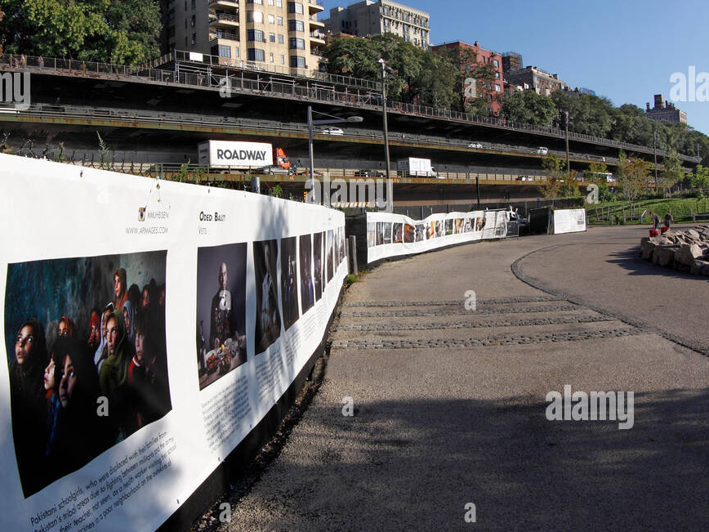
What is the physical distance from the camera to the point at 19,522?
8.61 feet

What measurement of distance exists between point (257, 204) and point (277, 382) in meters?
1.97

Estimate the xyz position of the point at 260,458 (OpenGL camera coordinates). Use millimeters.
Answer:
(-891, -1819, -5913)

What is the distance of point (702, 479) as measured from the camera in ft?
16.0

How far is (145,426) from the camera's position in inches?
146

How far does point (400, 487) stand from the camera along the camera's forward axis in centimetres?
502

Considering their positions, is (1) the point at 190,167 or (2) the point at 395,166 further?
(2) the point at 395,166

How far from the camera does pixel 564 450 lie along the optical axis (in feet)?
18.6

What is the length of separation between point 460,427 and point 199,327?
311cm

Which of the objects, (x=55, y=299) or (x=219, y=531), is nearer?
(x=55, y=299)

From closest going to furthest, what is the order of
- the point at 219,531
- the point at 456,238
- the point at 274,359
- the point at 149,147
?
the point at 219,531 < the point at 274,359 < the point at 456,238 < the point at 149,147

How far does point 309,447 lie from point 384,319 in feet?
24.2

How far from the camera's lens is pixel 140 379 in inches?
146

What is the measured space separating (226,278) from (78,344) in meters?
2.17

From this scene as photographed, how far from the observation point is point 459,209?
2444 inches

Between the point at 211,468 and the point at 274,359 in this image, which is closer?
the point at 211,468

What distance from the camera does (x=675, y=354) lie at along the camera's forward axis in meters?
9.07

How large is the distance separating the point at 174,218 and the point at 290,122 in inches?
2684

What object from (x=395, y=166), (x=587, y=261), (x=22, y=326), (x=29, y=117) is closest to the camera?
(x=22, y=326)

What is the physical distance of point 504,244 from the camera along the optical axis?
36.3 metres

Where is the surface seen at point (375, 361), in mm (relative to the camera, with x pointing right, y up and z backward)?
(322, -1481, -9630)

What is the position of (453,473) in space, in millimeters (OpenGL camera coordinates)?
(831, -1734, -5240)

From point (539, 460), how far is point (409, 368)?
12.2 ft
